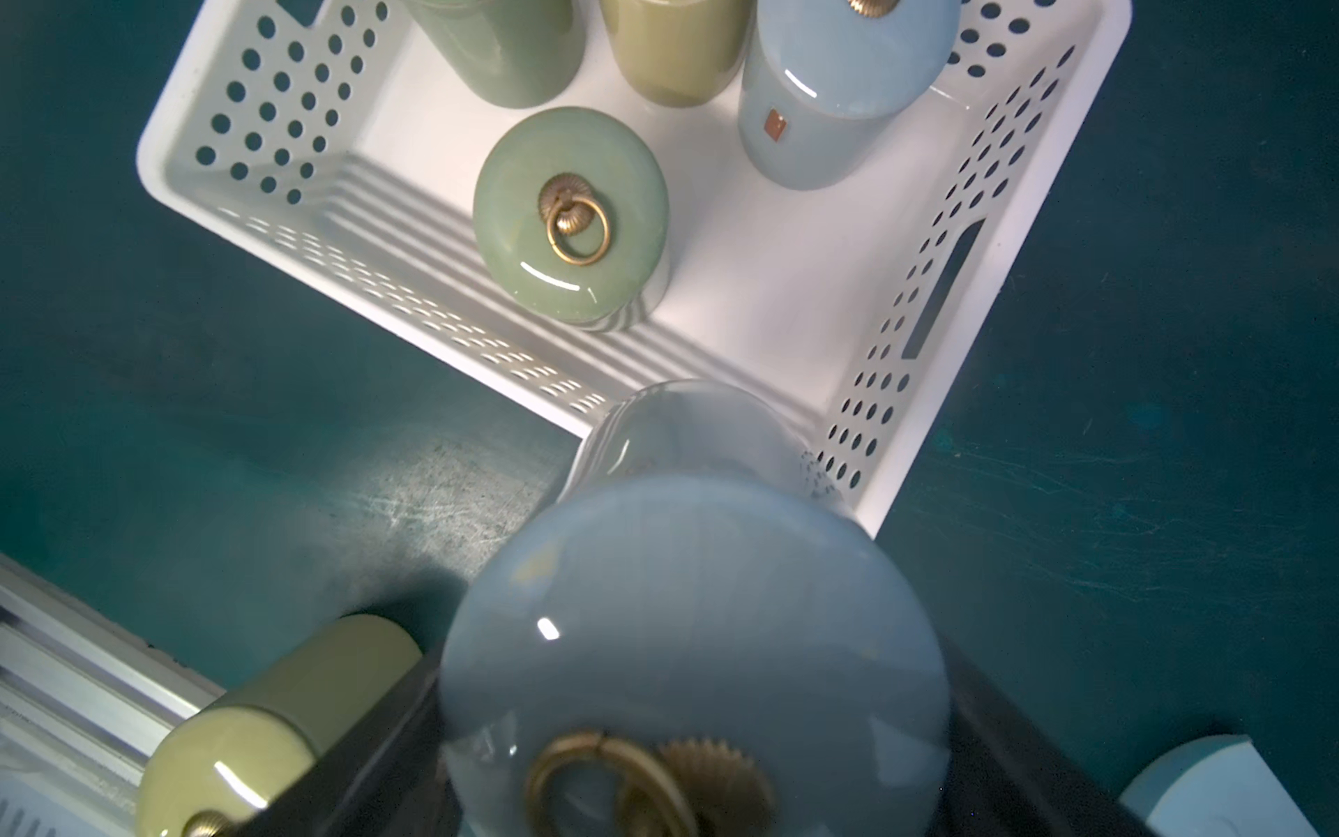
Distance to the camera of the green canister seen at (569, 193), compared with the white perforated basket seen at (830, 298): closer.
The green canister seen at (569, 193), as compared with the blue canister seen at (844, 62), is found further to the left in the image.
the white perforated basket seen at (830, 298) is the destination; in depth from the camera, the blue canister seen at (844, 62) goes farther
If the robot picked up the green canister seen at (569, 193), it would carry it to the white perforated basket seen at (830, 298) by moving it to the right in the frame.
Vertical direction in the photo, the blue canister seen at (844, 62) to the white perforated basket seen at (830, 298): down.
the on-screen vertical direction for getting the blue canister seen at (844, 62) to the green canister seen at (569, 193) is down
